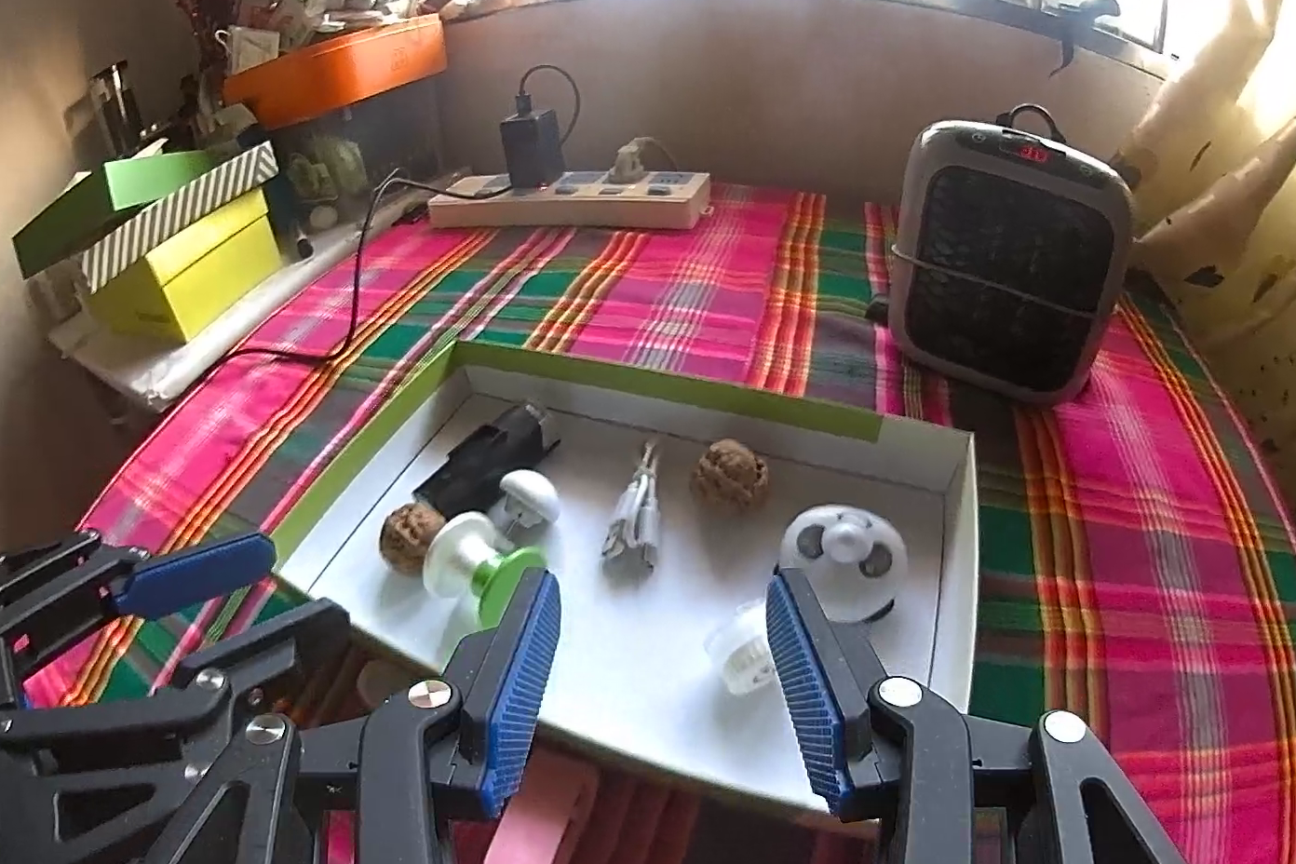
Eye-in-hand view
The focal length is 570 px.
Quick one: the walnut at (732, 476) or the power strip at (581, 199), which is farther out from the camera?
the power strip
